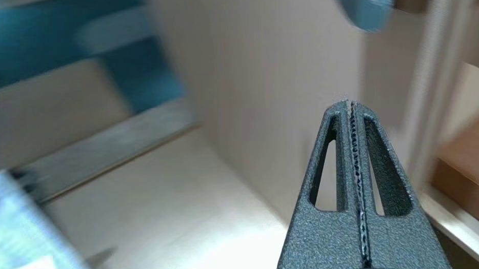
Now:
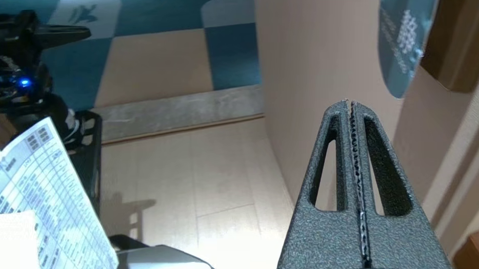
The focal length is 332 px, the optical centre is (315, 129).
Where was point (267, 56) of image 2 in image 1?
[187, 61]
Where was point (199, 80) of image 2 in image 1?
[112, 111]
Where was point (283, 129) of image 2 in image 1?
[228, 127]
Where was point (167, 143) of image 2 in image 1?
[102, 185]
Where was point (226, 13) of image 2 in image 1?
[115, 34]
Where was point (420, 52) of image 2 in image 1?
out of view
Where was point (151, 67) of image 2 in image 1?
[49, 114]
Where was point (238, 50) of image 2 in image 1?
[143, 69]
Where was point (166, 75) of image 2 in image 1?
[71, 116]
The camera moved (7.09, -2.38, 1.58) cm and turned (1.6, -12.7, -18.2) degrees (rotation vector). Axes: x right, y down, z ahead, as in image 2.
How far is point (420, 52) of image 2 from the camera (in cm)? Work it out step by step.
Match in image 1: out of view, so can't triangulate
Depth by eye ≈ 20.7 cm
